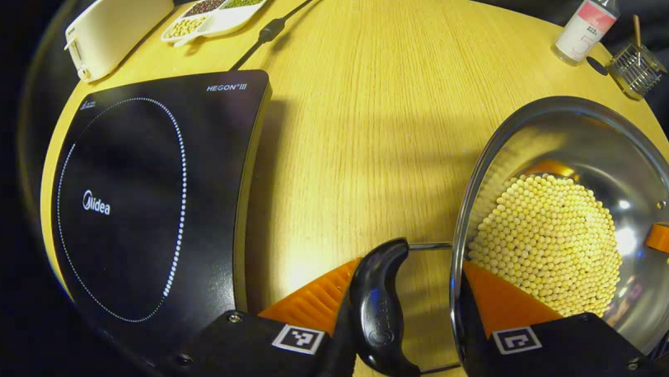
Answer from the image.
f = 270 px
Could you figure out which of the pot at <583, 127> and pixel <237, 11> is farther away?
pixel <237, 11>
